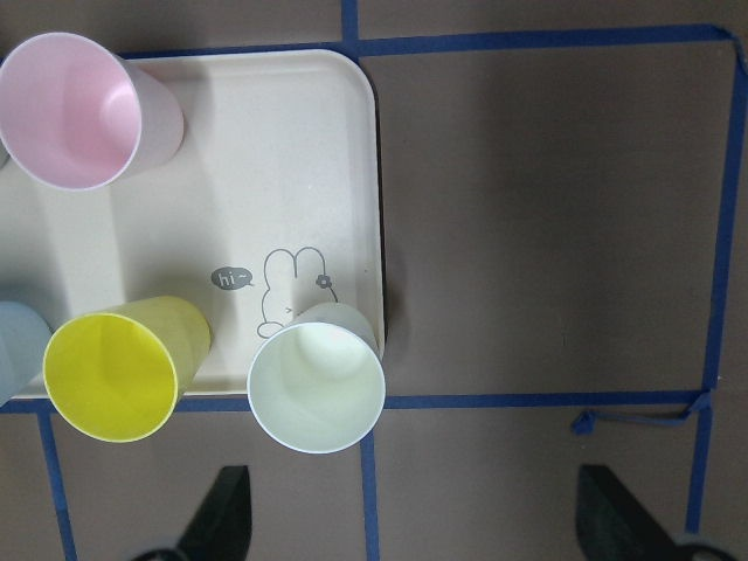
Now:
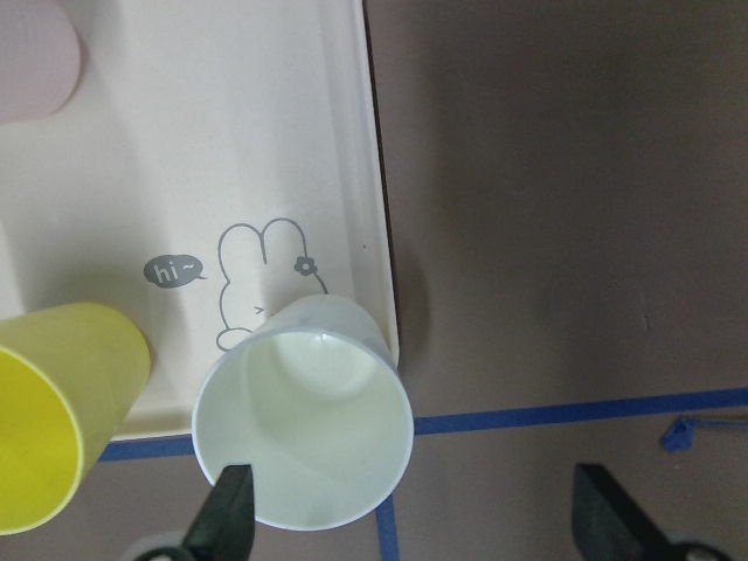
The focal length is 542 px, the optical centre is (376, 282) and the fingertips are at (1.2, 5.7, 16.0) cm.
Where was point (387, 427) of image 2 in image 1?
[371, 394]
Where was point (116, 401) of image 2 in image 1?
[193, 365]
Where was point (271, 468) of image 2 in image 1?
[292, 415]
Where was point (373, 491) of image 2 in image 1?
[356, 433]
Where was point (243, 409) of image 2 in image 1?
[277, 377]
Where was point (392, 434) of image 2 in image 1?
[372, 399]
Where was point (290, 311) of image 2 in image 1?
[311, 312]
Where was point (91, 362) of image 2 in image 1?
[181, 337]
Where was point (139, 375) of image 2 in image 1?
[204, 350]
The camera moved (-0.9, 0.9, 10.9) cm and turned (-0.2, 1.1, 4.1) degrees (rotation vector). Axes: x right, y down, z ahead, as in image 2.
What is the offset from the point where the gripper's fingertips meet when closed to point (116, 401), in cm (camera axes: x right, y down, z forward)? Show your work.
Same point in image 1: (193, 365)
Lens distortion: small
With the camera's turn undone = (193, 365) rotated by (0.2, -1.1, -4.1) degrees = (188, 377)
Shift in x = 188 - 116 = 72 px
Pixels from centre = 188 - 376 = -188 px
Depth = (focal length * move right - pixels from centre * move ahead) / shift = (542 * (-0.9) - (-188) * 10.9) / 72 = (-487.8 - (-2049.2)) / 72 = 1561.4 / 72 = 21.7 cm
Right of the camera = (x - centre x) * depth / focal length = (116 - 376) * 21.7 / 542 = -10.4 cm
Down from the camera = (y - centre y) * depth / focal length = (401 - 282) * 21.7 / 542 = 4.8 cm
From the fingertips = (right, down, depth) - fingertips = (-10.4, 4.8, 21.7) - (1.2, 5.7, 16.0) = (-11.6, -0.9, 5.7) cm
Between the fingers? no
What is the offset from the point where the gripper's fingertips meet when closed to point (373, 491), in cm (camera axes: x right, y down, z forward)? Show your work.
Same point in image 1: (356, 433)
Lens distortion: small
With the camera's turn undone = (356, 433) rotated by (0.2, -1.1, -4.1) degrees = (356, 432)
Shift in y = 432 - 491 = -59 px
Pixels from centre = 432 - 282 = 150 px
Depth = (focal length * move down - pixels from centre * move ahead) / shift = (542 * 0.9 - 150 * 10.9) / (-59) = (487.8 - 1635) / (-59) = -1147.2 / (-59) = 19.4 cm
Right of the camera = (x - centre x) * depth / focal length = (373 - 376) * 19.4 / 542 = -0.1 cm
Down from the camera = (y - centre y) * depth / focal length = (491 - 282) * 19.4 / 542 = 7.5 cm
From the fingertips = (right, down, depth) - fingertips = (-0.1, 7.5, 19.4) - (1.2, 5.7, 16.0) = (-1.3, 1.8, 3.4) cm
Between the fingers? no
